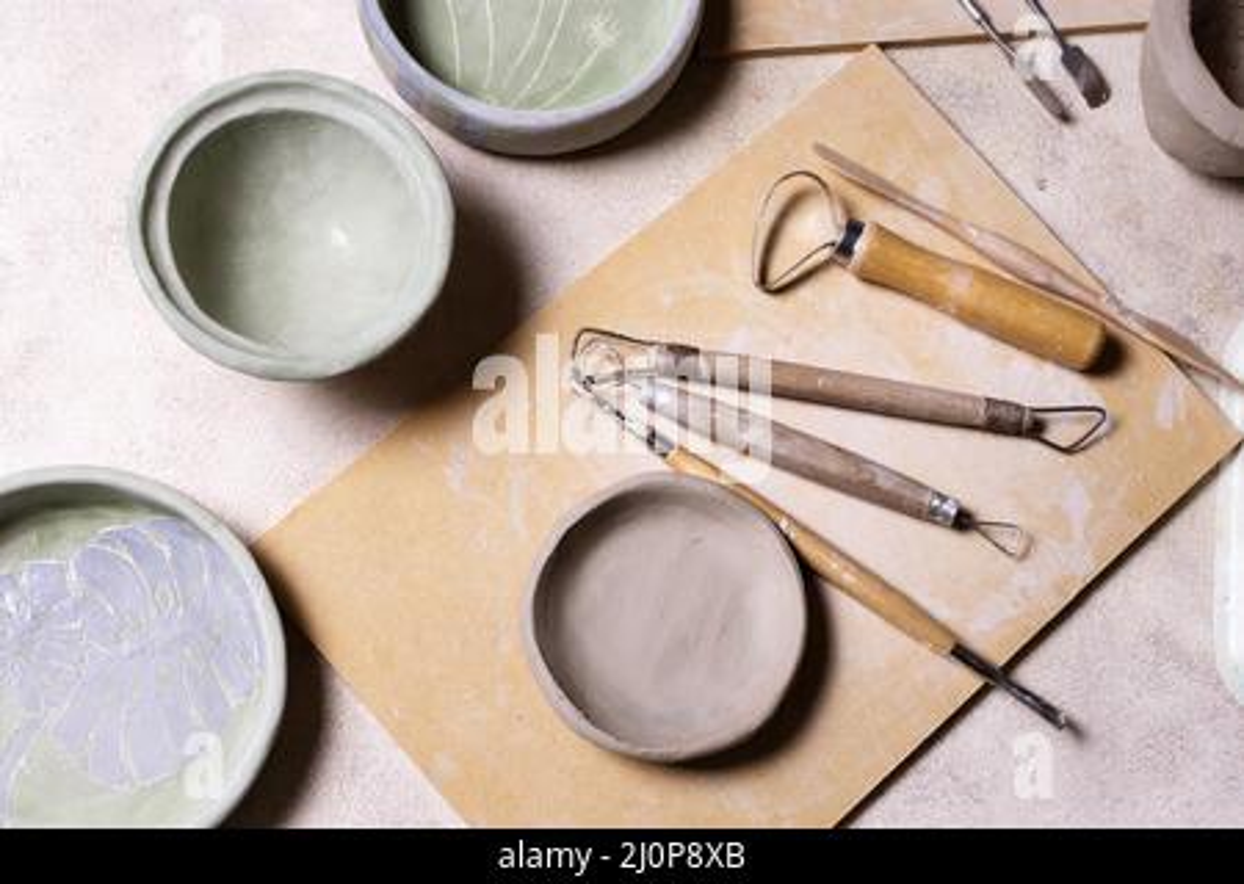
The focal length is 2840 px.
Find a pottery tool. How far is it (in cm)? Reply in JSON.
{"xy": [839, 390], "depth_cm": 104.1}
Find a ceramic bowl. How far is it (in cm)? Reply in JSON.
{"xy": [291, 225], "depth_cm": 103.8}
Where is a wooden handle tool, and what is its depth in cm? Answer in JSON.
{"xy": [836, 564], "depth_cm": 103.0}
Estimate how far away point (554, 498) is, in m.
1.043
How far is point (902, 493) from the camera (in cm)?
103.7
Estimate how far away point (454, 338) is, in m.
1.049
